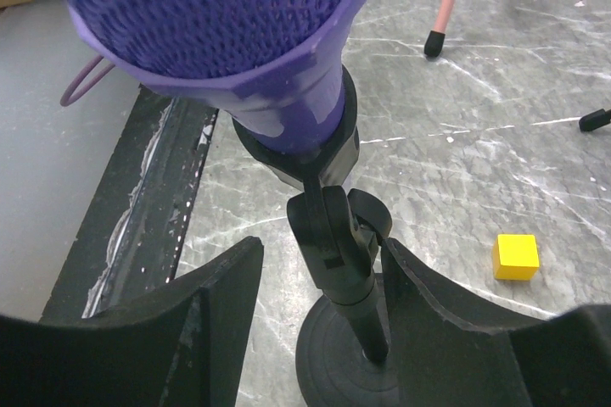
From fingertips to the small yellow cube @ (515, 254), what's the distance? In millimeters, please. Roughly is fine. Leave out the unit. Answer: 170
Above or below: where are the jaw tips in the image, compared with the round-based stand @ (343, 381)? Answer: above
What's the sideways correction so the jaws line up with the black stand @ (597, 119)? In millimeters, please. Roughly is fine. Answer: right by 235
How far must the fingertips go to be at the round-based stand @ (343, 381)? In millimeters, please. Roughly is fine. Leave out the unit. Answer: 141
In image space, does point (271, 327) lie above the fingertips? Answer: no
